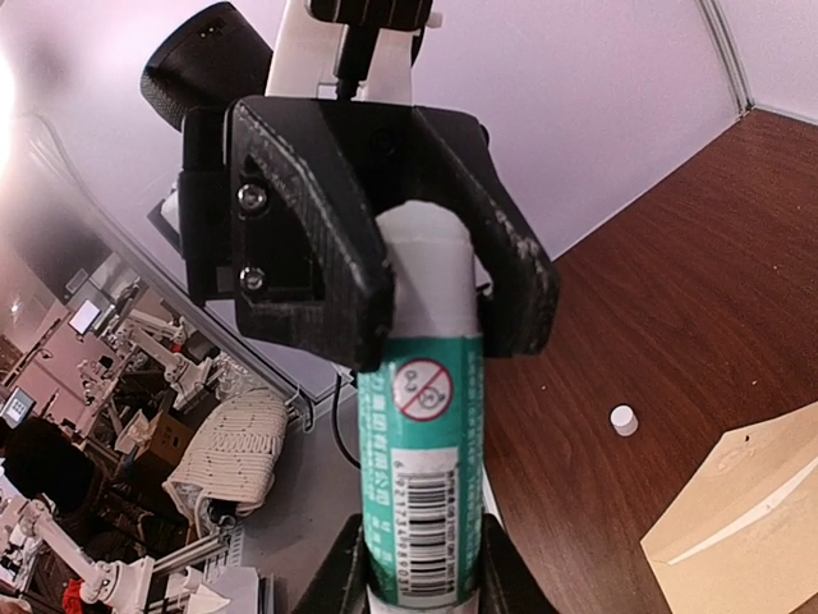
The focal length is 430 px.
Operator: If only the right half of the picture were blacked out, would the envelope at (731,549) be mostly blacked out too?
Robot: yes
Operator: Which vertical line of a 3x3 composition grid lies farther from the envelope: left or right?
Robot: left
